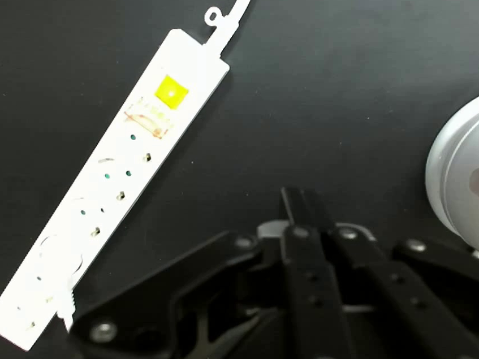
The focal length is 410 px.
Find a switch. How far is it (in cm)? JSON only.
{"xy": [172, 92], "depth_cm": 31.2}
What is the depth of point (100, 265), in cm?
40.1
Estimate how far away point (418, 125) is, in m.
0.339
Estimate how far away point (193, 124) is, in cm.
35.4
